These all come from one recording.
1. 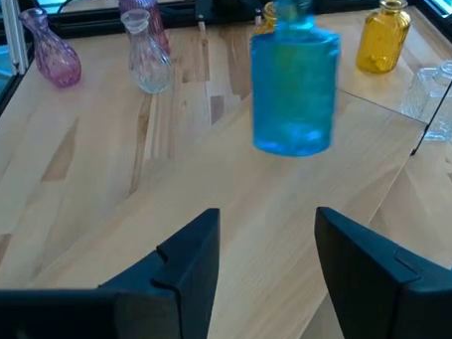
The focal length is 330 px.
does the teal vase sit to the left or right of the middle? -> right
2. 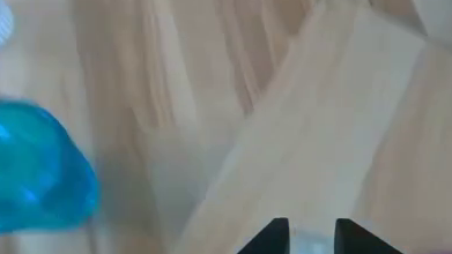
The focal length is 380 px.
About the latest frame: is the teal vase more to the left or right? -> left
